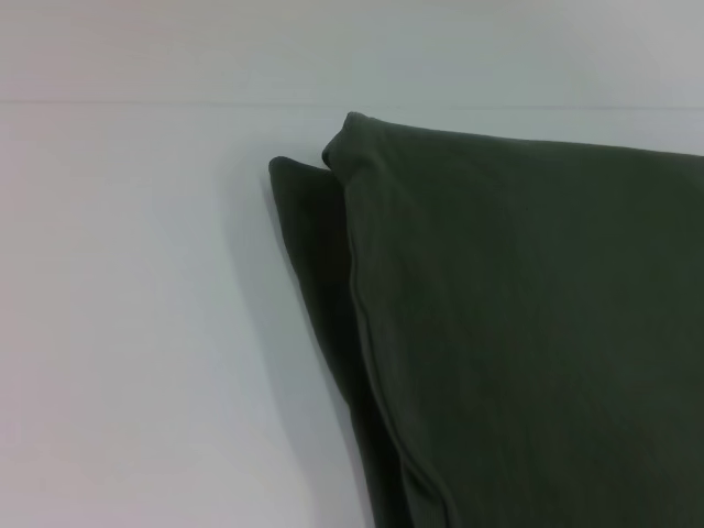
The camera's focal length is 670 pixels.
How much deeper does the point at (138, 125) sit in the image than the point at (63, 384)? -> 9 centimeters
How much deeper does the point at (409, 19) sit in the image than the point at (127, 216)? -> 18 centimeters
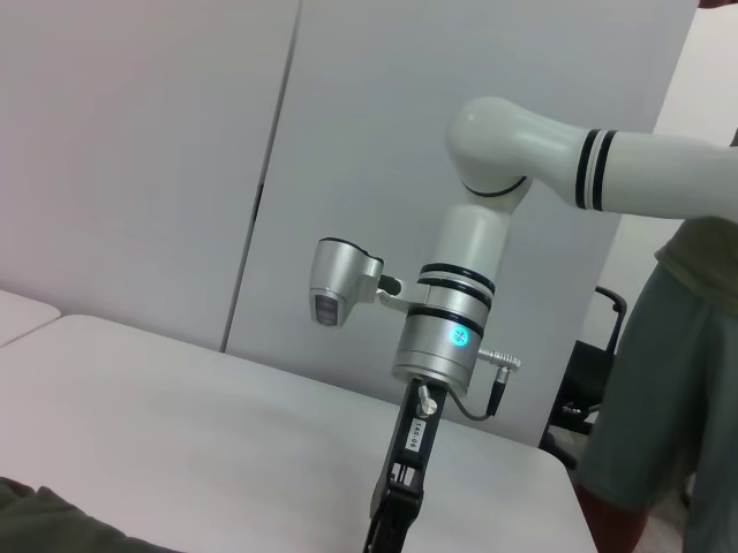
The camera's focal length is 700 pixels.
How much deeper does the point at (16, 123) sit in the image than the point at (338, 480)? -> 17 centimeters
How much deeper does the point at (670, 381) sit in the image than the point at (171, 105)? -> 13 centimeters
